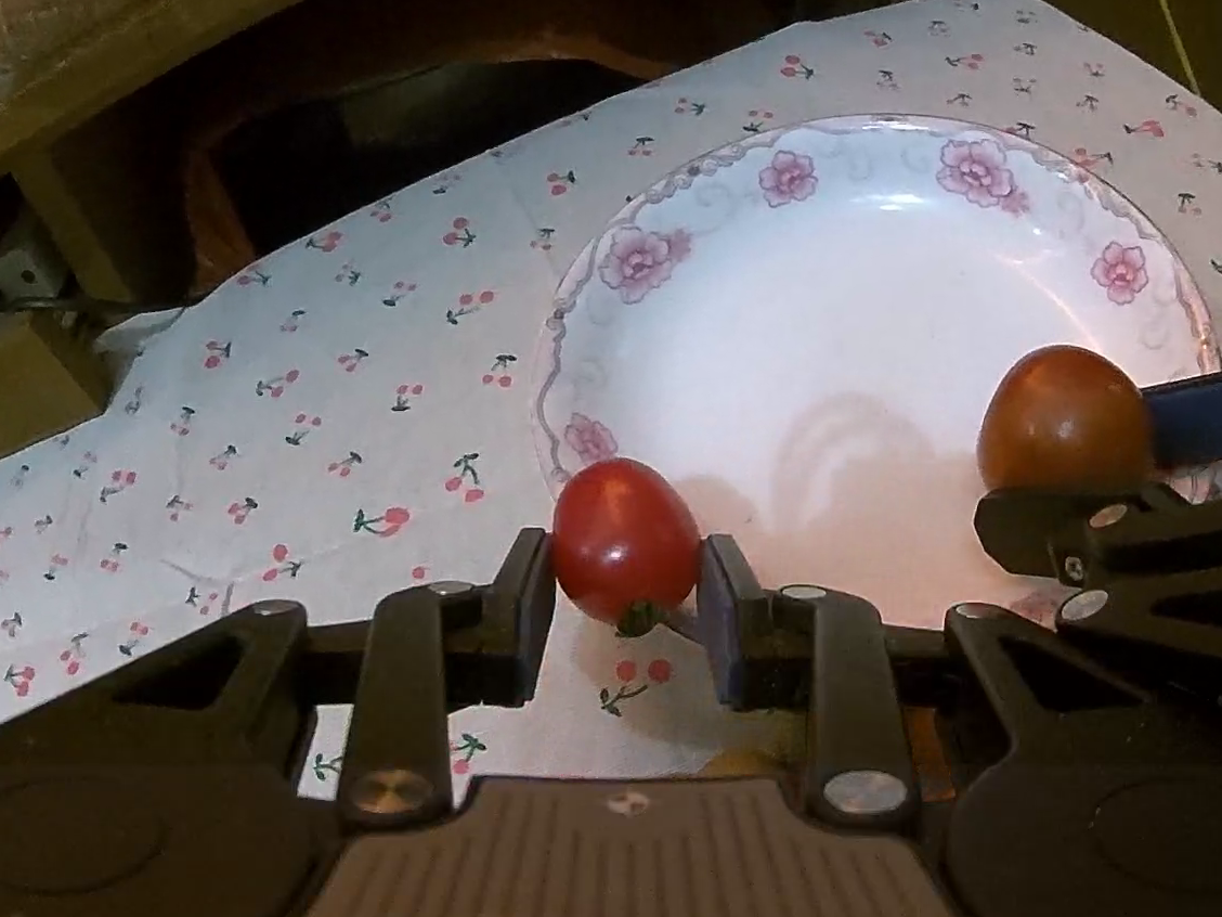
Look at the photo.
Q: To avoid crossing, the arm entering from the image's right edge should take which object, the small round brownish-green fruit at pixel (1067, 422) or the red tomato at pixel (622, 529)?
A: The small round brownish-green fruit
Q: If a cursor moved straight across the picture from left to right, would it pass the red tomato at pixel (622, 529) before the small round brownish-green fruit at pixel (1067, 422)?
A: Yes
